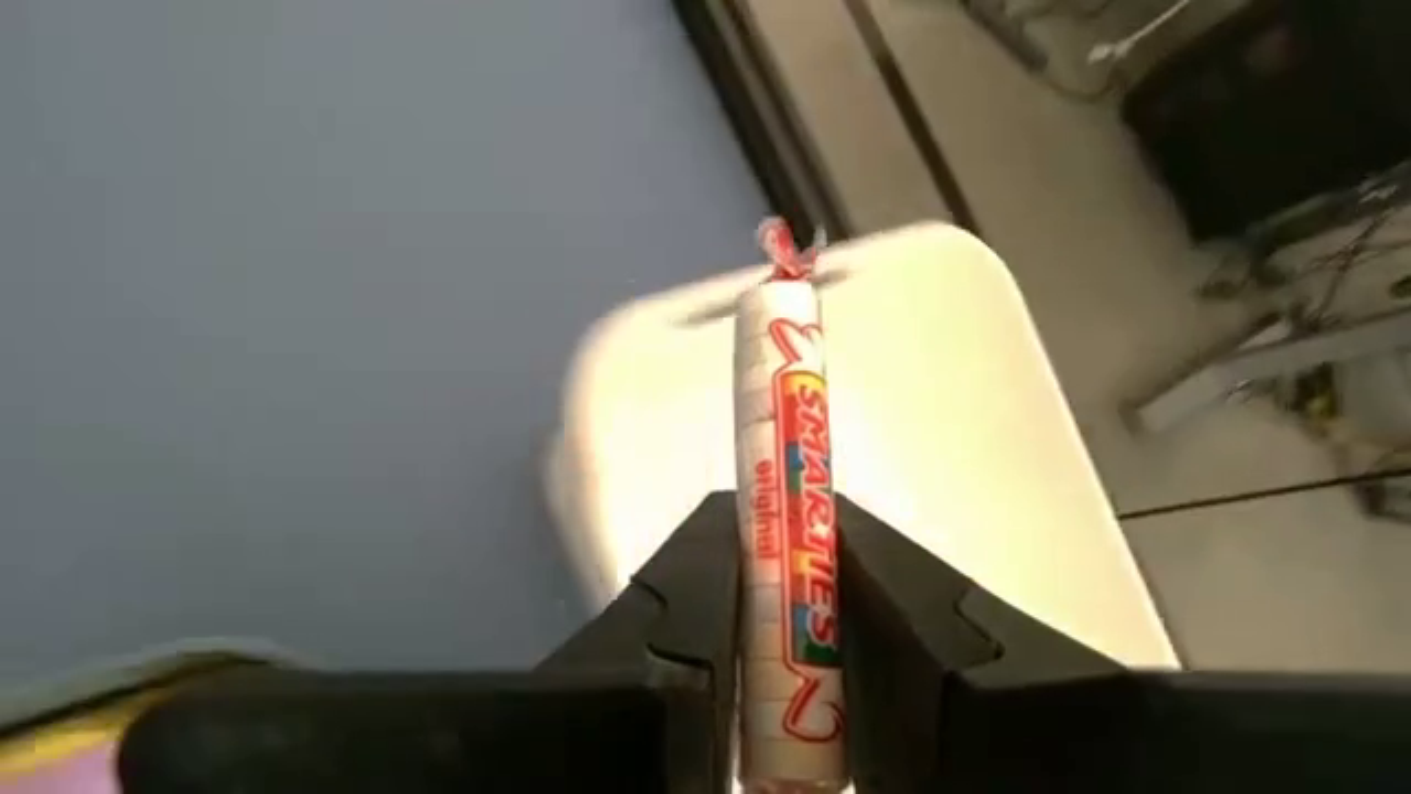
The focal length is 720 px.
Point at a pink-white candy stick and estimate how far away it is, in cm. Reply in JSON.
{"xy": [788, 422], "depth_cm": 9.0}
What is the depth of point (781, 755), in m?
0.075
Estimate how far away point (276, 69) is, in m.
0.215
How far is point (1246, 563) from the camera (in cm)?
165.2
